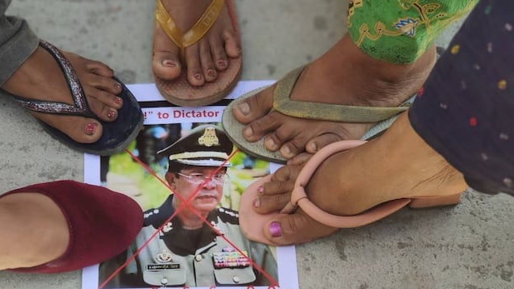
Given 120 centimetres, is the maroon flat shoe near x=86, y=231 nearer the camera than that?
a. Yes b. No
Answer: a
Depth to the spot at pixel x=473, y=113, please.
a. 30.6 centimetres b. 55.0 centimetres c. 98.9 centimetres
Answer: b
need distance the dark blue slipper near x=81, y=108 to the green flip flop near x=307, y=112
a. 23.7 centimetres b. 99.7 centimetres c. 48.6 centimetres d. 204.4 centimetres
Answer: a
